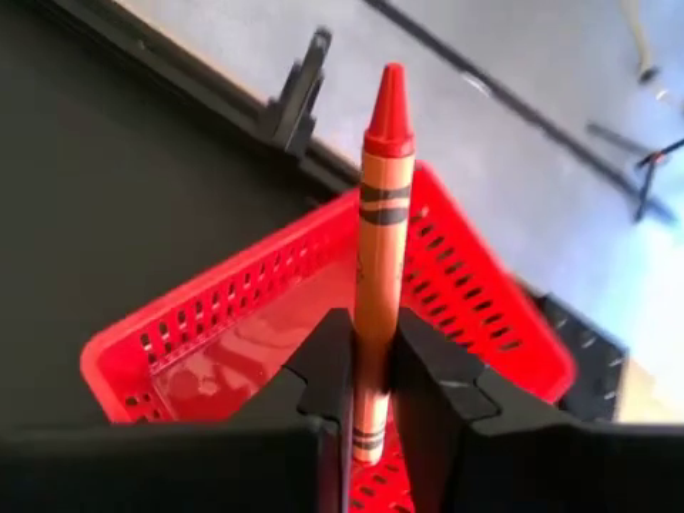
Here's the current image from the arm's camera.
line length the red crayon near <376, 244> to the red bin near <231, 335>: 13.4 cm.
line length point <459, 418> to point <681, 157>: 236.0 cm.
line length point <288, 352> to point <405, 381>: 12.8 cm.
line length point <622, 250> to point <389, 254>: 179.9 cm.
camera range gap point <681, 157> over the red bin near <231, 335>: 172.3 cm.
point <50, 392> vs point <405, 381> closest: Point <405, 381>.
range to the red crayon near <376, 244>: 9.1 cm.
